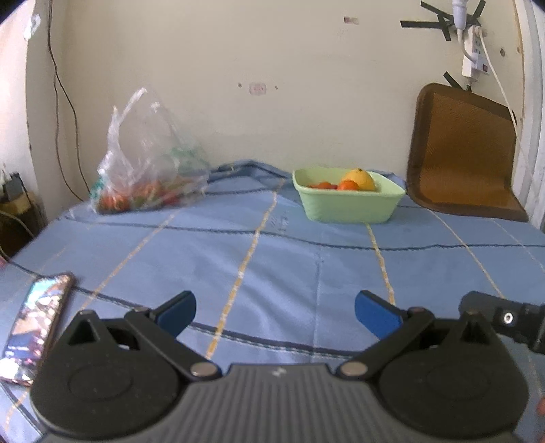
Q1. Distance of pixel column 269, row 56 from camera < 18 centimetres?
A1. no

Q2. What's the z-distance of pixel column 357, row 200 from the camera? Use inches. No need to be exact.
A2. approx. 13 inches

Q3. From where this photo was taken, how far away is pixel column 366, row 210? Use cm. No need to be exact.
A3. approx. 35 centimetres

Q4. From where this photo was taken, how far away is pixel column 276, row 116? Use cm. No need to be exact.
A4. approx. 49 centimetres

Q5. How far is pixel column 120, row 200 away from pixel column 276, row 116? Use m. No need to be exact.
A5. approx. 0.35 metres

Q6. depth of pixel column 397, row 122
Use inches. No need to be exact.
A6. approx. 19 inches

